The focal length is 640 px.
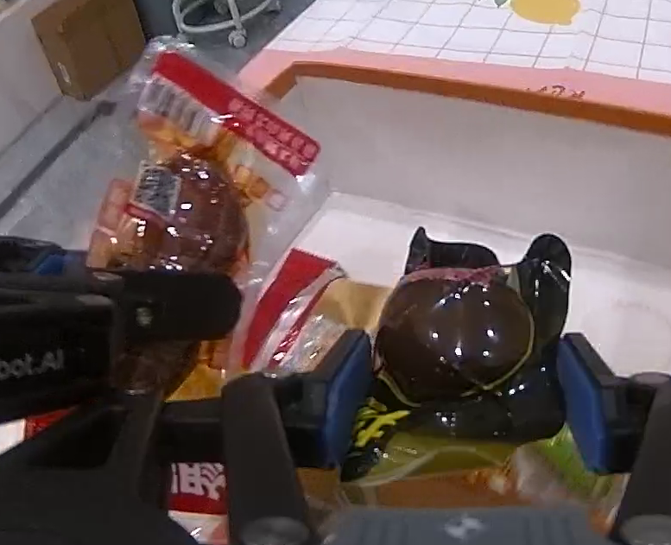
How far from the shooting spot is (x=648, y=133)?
0.297 m

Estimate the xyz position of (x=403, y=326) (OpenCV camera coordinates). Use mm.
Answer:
(14, 12, 139)

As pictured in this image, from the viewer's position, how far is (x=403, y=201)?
1.457 ft

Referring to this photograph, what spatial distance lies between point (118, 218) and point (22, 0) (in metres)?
1.693

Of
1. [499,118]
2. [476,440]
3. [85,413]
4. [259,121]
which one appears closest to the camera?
[85,413]

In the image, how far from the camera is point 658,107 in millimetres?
462

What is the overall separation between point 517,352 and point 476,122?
0.819 feet

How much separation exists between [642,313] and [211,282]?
279 millimetres

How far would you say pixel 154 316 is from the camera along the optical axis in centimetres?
13.3

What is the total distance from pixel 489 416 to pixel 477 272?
33 millimetres

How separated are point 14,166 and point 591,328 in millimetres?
1523

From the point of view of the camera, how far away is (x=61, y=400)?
3.95 inches

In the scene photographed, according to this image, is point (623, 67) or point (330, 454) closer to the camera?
point (330, 454)

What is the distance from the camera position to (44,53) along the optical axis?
1589mm

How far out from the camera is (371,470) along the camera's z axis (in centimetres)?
13.1

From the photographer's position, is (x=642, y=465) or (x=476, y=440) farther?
(x=476, y=440)

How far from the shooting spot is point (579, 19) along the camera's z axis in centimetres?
58.1

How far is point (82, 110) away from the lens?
1588 mm

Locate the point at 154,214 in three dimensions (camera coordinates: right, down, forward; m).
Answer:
(-0.050, -0.015, 0.172)

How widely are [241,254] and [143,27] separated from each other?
1.733 meters

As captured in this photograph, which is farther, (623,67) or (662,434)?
(623,67)

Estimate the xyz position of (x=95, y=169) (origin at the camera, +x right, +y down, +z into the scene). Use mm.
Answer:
(-542, -211, 1366)

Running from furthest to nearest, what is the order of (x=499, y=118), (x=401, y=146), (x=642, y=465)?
1. (x=401, y=146)
2. (x=499, y=118)
3. (x=642, y=465)
